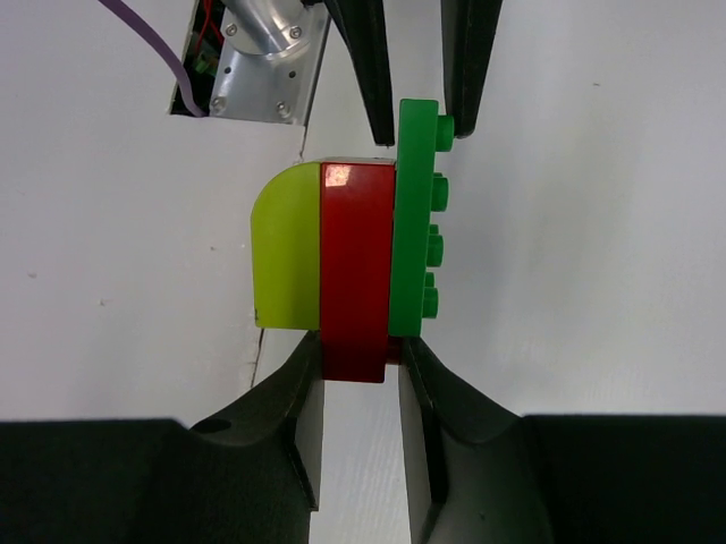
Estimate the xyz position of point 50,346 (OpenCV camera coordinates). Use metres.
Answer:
(-0.284, 0.061, 0.390)

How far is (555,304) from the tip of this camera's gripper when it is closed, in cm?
19.6

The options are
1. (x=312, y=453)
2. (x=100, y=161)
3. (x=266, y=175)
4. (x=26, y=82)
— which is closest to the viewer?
(x=312, y=453)

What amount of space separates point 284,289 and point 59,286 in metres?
0.370

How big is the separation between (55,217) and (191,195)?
143 millimetres

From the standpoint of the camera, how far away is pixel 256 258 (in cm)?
12.5

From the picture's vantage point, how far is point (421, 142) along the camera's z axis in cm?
11.3

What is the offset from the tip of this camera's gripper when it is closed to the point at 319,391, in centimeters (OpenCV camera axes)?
(-1.1, 0.9, -2.9)

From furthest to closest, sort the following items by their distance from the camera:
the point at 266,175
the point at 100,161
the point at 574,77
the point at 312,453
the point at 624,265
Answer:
the point at 100,161
the point at 266,175
the point at 574,77
the point at 624,265
the point at 312,453

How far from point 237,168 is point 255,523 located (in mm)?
341

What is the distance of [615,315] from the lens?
0.290m

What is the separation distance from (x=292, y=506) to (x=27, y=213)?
1.538ft

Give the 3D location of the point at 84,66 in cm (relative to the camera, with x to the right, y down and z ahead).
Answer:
(-27.1, -20.0, 41.7)

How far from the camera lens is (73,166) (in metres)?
0.406

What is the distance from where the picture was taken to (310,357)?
0.118 metres

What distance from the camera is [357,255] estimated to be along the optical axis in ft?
0.398

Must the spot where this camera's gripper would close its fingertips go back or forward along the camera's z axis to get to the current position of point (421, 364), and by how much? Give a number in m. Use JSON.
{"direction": "back", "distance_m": 0.037}

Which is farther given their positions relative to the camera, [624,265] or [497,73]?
[497,73]

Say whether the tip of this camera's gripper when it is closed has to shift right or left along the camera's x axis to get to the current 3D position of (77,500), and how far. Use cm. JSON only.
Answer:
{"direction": "left", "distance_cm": 1.8}

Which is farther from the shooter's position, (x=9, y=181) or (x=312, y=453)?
(x=9, y=181)

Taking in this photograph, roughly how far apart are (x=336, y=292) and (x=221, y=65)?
32.9cm

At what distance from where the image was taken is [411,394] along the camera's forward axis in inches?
3.95

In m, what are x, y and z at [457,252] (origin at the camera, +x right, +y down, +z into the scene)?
(0.061, -0.018, 0.318)

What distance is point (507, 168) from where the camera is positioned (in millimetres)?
316

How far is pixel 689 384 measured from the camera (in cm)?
27.6

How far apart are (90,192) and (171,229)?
97mm
